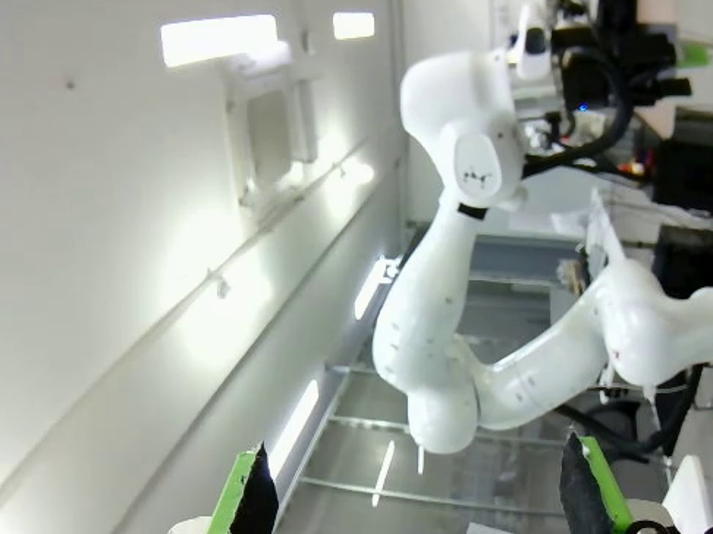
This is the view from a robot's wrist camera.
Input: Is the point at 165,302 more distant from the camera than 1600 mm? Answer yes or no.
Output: yes
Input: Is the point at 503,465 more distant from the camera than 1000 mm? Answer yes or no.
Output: yes
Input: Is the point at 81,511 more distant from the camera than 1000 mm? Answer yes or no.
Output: yes
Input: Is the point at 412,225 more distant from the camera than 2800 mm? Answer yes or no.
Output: yes
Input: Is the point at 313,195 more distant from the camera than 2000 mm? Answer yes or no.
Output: yes
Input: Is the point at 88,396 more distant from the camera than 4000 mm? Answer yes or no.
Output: no
